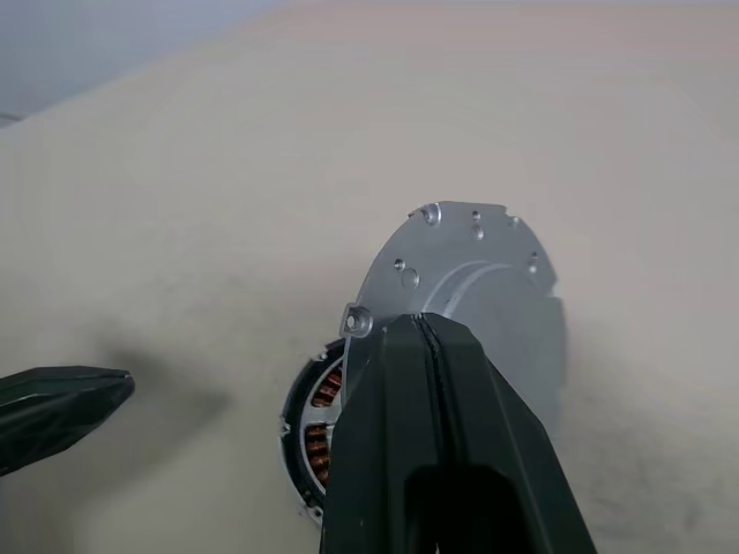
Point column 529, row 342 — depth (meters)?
0.126
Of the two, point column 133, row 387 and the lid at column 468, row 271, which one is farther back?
point column 133, row 387
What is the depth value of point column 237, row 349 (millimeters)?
233
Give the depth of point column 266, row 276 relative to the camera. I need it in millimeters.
268
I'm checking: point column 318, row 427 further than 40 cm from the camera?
No.
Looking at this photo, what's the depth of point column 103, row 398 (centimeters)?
16.3
